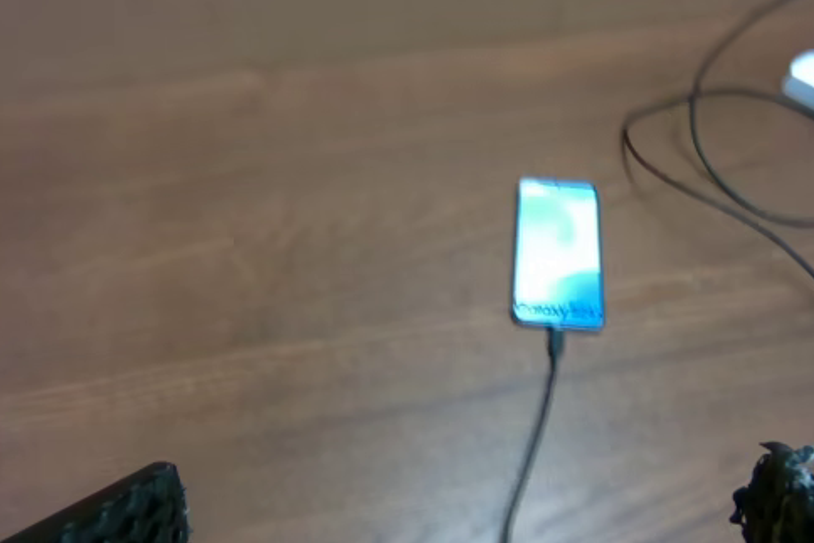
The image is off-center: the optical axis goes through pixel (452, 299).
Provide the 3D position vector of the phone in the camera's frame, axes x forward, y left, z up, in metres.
0.490, -0.097, 0.055
